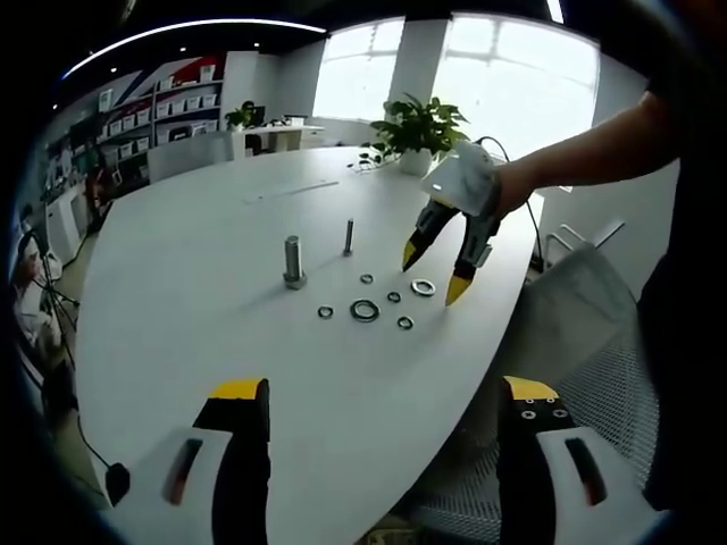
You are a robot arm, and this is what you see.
how much further is the spot at <334, 202> than the spot at <310, 360> from the cam
A) 32.8 centimetres B) 9.6 centimetres C) 14.5 centimetres D) 21.8 centimetres
A)
how much further is the spot at <487, 386> than the spot at <224, 363> from the cam
A) 3.9 centimetres B) 2.4 centimetres
A)
how much further is the spot at <456, 82> than the spot at <519, 368> from the cam
A) 52.2 centimetres B) 177.1 centimetres C) 96.2 centimetres D) 28.3 centimetres
B)
How far into the scene is the spot at <470, 176>, counting from the camera?
A) 34.9 centimetres B) 20.7 centimetres
B)
